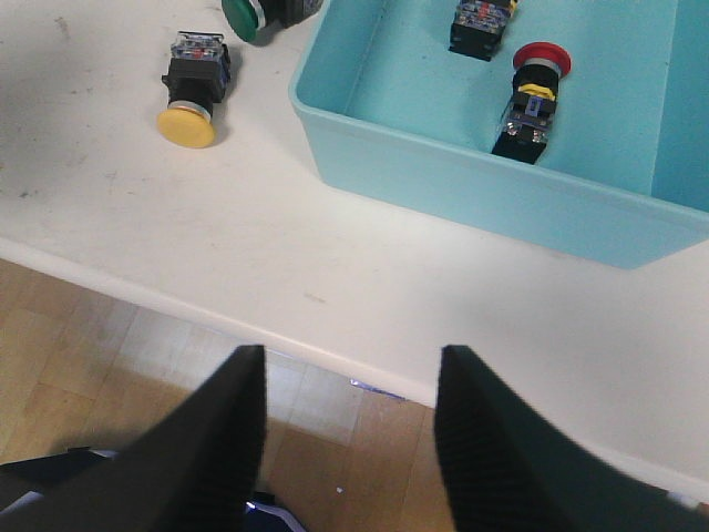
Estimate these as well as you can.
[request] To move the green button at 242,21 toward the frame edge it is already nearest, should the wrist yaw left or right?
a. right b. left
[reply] a. right
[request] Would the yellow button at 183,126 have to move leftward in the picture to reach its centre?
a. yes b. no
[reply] b. no
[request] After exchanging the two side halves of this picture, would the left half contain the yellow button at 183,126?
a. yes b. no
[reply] b. no
